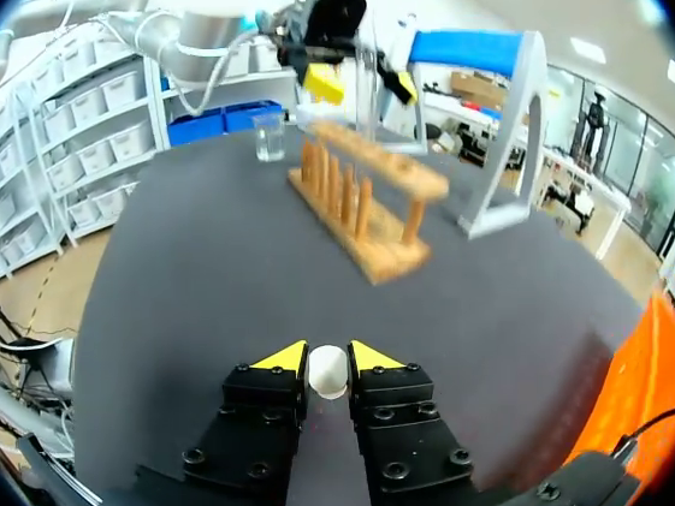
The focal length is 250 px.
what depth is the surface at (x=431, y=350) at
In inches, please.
Roughly 6.9 in from the viewpoint.

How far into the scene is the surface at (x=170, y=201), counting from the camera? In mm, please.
I'd estimate 341 mm.

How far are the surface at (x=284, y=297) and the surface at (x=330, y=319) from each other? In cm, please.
Approximately 4.4 cm.

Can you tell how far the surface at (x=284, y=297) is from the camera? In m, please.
It's 0.211 m away.

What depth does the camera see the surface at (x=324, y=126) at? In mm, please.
Approximately 326 mm.

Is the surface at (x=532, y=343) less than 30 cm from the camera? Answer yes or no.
yes

